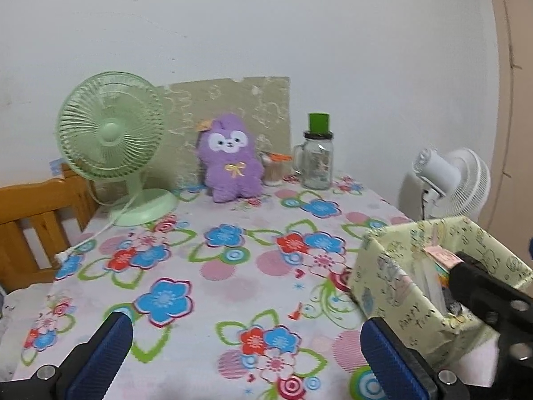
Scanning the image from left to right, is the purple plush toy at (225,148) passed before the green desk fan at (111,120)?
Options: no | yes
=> no
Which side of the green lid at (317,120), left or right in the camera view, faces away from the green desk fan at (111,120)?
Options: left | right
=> right
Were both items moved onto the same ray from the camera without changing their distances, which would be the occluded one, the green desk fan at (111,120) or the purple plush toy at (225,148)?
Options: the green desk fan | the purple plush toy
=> the purple plush toy
